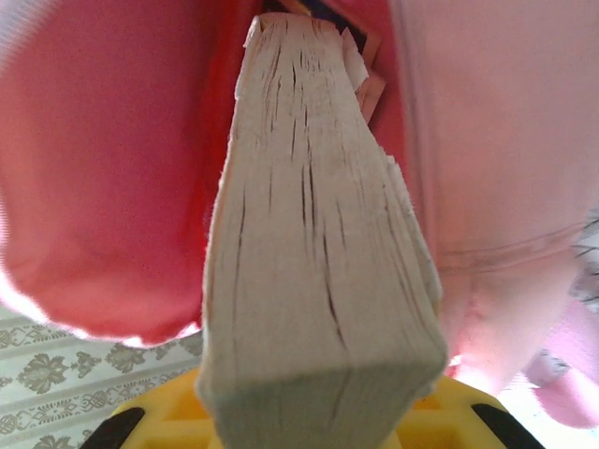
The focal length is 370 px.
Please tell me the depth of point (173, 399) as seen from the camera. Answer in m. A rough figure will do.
0.06 m
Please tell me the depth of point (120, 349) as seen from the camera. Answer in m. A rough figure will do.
0.70 m
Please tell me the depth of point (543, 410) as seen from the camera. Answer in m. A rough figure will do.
0.18 m
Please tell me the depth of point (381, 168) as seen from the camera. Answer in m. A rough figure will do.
0.06 m
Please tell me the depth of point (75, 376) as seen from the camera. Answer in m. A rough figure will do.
0.66 m
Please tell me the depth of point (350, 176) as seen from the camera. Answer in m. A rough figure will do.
0.06 m
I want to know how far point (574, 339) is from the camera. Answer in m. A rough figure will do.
0.17 m
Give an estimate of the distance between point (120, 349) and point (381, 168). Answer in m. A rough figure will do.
0.77 m
